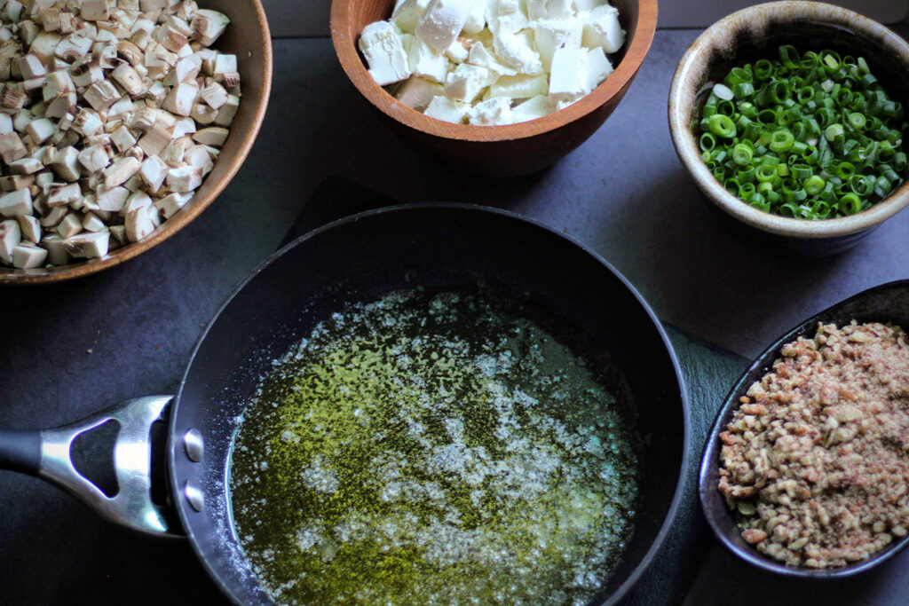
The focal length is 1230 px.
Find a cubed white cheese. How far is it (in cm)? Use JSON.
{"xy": [384, 52], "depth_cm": 55.7}
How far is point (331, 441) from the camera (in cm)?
56.5
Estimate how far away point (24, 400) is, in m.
0.596
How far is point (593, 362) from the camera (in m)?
0.575
